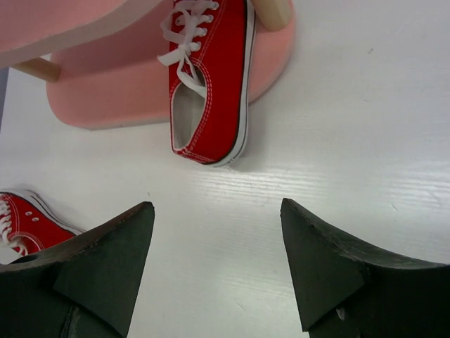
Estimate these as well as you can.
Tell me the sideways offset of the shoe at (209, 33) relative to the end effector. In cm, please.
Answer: Left by 0.9 cm
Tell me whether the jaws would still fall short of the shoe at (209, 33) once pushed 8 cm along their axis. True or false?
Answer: True
